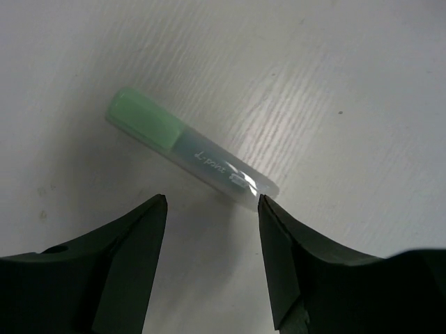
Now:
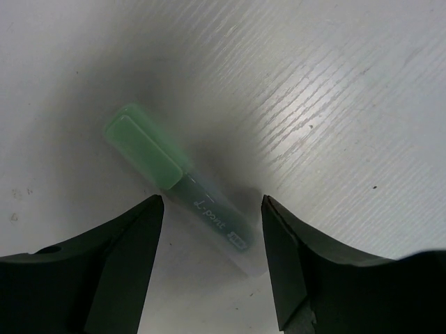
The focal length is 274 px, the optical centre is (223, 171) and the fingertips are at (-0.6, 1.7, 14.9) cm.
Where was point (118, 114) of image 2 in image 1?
[118, 95]
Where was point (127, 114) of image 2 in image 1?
[125, 92]
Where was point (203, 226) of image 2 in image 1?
[205, 174]
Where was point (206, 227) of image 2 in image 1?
[208, 174]
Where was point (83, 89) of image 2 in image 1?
[85, 86]
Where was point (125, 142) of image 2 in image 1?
[127, 116]
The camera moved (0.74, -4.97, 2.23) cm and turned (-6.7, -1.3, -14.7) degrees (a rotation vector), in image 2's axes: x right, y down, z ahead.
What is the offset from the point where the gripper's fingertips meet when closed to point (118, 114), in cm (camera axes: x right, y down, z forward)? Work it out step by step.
Match in image 1: (118, 95)
Lens distortion: small
Without the rotation = (118, 95) rotated by (6.7, 1.3, 14.7) degrees = (148, 35)
Disparity in y = 35 - 114 = -79 px
Pixels from centre = 35 - 171 = -136 px
Depth = (focal length * move down - pixels from centre * move ahead) / disparity = (274 * (-4.97) - (-136) * 2.23) / (-79) = (-1361.78 - (-303.28)) / (-79) = -1058.5 / (-79) = 13.4 cm
Right of the camera = (x - centre x) * depth / focal length = (118 - 223) * 13.4 / 274 = -5.1 cm
Down from the camera = (y - centre y) * depth / focal length = (114 - 171) * 13.4 / 274 = -2.8 cm
From the fingertips = (right, down, depth) - fingertips = (-5.1, -2.8, 13.4) - (-0.6, 1.7, 14.9) = (-4.5, -4.5, -1.5) cm
Would closing now pinch that exact spot? no
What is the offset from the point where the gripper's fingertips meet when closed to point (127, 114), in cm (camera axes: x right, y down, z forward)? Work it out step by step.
Match in image 1: (125, 92)
Lens distortion: small
Without the rotation = (125, 92) rotated by (6.7, 1.3, 14.7) degrees = (156, 34)
Disparity in y = 34 - 114 = -80 px
Pixels from centre = 34 - 171 = -137 px
Depth = (focal length * move down - pixels from centre * move ahead) / disparity = (274 * (-4.97) - (-137) * 2.23) / (-80) = (-1361.78 - (-305.51)) / (-80) = -1056.27 / (-80) = 13.2 cm
Right of the camera = (x - centre x) * depth / focal length = (127 - 223) * 13.2 / 274 = -4.6 cm
Down from the camera = (y - centre y) * depth / focal length = (114 - 171) * 13.2 / 274 = -2.7 cm
From the fingertips = (right, down, depth) - fingertips = (-4.6, -2.7, 13.2) - (-0.6, 1.7, 14.9) = (-4.0, -4.4, -1.7) cm
Would closing now pinch that exact spot? no
